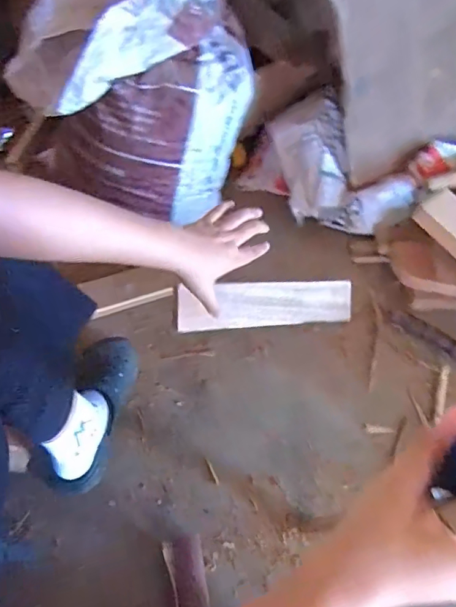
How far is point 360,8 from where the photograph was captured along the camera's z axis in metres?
0.769

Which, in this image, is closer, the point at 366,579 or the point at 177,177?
the point at 366,579

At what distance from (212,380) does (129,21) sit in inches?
23.40

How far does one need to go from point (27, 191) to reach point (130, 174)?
48.1cm

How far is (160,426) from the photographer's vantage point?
75.1 cm

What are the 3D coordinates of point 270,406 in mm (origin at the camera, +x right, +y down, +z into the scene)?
(68, 177, 795)

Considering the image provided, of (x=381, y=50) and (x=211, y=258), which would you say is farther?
(x=381, y=50)

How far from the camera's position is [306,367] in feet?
2.742

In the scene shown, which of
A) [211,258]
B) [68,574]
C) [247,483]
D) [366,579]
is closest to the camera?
[366,579]

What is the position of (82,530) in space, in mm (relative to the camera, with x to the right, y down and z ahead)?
(-211, 325, 649)

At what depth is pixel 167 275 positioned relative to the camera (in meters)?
0.875

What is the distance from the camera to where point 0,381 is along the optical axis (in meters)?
0.475

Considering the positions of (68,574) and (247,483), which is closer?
(68,574)

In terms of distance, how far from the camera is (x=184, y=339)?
83.0 cm

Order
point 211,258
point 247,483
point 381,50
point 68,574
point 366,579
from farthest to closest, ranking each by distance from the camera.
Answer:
point 381,50 → point 247,483 → point 68,574 → point 211,258 → point 366,579

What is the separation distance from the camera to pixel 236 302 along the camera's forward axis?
69.6 cm

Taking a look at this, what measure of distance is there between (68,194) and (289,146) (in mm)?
669

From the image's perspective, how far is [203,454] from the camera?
0.738 meters

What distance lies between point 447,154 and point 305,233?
0.299 m

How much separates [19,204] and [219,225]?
25.1 centimetres

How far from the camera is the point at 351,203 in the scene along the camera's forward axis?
36.53 inches

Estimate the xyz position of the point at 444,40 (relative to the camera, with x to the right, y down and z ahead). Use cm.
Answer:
(36.6, -45.2, 82.3)

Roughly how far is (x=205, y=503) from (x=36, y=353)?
35.2cm
